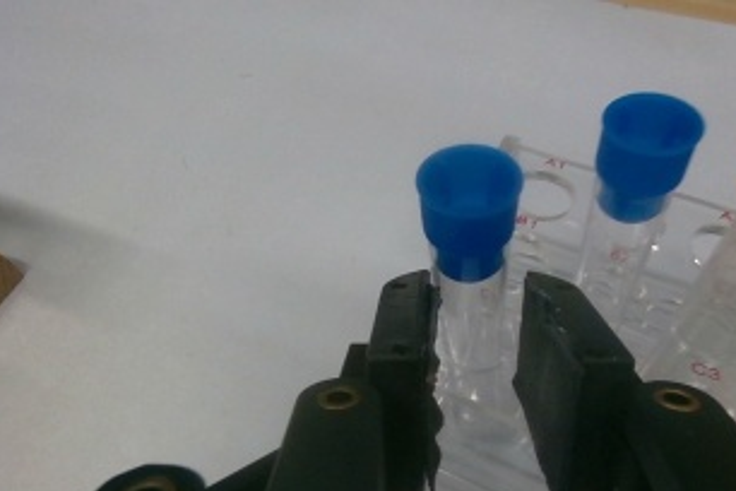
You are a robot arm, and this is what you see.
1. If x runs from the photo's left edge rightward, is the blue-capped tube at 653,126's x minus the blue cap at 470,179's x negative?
No.
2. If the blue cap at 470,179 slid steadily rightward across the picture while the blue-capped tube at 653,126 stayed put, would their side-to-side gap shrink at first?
Yes.
